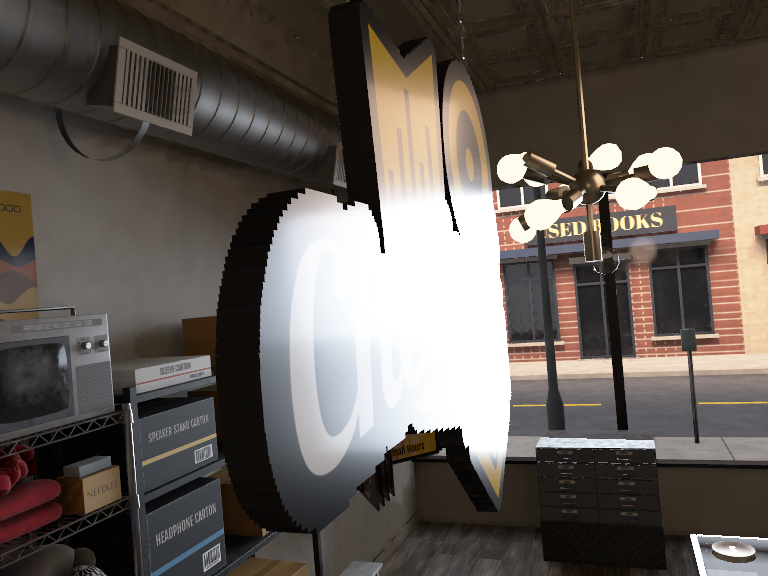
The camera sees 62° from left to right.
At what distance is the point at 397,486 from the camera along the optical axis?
209.24 inches

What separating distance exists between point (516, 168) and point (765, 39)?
175.77 inches

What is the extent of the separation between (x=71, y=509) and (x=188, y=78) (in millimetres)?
1466

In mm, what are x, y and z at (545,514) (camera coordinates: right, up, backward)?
(1197, -1678, -4688)

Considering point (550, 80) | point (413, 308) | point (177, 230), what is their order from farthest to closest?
1. point (550, 80)
2. point (177, 230)
3. point (413, 308)

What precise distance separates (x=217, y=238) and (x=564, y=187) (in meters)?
2.148

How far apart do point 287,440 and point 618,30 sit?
473.1 centimetres

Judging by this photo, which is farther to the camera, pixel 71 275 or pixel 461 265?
pixel 71 275

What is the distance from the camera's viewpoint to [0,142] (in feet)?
6.987

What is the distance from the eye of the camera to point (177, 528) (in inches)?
85.66

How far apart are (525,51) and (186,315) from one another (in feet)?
10.281

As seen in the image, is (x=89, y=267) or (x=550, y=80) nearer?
(x=89, y=267)

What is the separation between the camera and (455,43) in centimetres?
431.4

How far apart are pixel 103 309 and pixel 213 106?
91.4 cm

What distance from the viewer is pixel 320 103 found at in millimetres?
4427

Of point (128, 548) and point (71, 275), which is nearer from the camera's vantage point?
point (128, 548)

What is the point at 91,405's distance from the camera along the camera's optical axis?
1836mm

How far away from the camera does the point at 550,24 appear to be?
4.104 m

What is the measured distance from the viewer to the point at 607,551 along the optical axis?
453.7 centimetres

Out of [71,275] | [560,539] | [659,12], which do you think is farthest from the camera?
[560,539]

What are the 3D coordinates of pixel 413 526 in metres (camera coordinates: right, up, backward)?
(0.259, -2.096, -5.561)

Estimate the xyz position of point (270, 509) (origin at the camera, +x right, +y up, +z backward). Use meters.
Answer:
(-0.056, -0.109, -0.310)

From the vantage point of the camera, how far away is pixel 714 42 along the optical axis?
4.707 m
